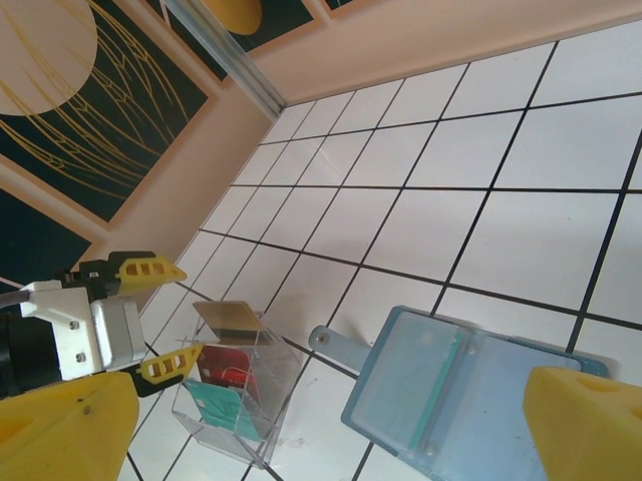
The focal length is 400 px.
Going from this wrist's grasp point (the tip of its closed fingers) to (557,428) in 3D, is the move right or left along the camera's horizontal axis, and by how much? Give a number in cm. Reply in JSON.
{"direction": "right", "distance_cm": 4.7}

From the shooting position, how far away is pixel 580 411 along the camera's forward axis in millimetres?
73

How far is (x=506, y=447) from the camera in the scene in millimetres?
230

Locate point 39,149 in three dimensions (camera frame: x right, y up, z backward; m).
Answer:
(-0.441, 0.149, -0.615)

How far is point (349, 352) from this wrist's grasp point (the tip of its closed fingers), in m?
0.250

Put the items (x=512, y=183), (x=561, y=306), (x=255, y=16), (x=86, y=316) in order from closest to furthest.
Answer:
(x=86, y=316), (x=561, y=306), (x=512, y=183), (x=255, y=16)

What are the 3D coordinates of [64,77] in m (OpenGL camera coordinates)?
(-0.409, 0.267, -0.626)

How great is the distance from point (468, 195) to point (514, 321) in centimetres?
13.4

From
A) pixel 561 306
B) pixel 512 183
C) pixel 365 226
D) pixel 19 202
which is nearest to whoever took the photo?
pixel 561 306

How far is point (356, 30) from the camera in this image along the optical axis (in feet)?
1.918

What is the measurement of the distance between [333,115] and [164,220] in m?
0.367

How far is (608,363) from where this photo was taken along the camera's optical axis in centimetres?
22.8

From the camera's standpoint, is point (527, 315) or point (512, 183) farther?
point (512, 183)

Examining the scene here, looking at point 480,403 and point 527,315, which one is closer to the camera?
point 480,403

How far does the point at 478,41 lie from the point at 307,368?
44.3 cm

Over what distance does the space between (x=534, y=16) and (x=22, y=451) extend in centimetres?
54.8

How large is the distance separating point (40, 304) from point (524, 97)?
44.1cm

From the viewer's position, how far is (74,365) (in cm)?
23.6

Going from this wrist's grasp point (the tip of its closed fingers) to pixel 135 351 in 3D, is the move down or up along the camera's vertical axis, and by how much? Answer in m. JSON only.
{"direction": "down", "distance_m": 0.032}

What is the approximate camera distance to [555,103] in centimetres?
36.5

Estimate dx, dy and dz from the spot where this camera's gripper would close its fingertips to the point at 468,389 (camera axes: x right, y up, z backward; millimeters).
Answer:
(96, -61, -167)

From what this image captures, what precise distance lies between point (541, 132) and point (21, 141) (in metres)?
0.704

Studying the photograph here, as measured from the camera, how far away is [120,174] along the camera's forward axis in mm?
692

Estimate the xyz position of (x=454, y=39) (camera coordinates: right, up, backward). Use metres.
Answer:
(0.175, 0.267, -0.511)

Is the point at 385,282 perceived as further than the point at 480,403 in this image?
Yes

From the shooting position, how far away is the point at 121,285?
311 millimetres

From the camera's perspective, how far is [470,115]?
0.429 meters
